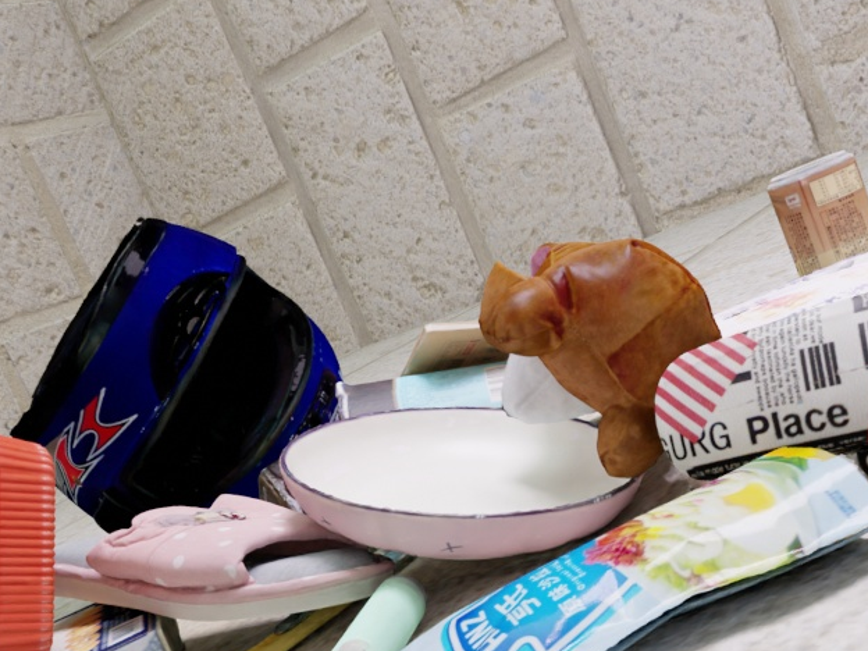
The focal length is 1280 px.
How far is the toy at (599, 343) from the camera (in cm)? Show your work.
Opposite edges: (492, 268), (661, 453)
Actual size ≈ 13.4 cm
Apparent size = √((661 − 492)² + (453 − 268)²) = 251 px
Depth = focal length × actual size / apparent size = 1280 × 13.4 / 251 = 68.3 cm
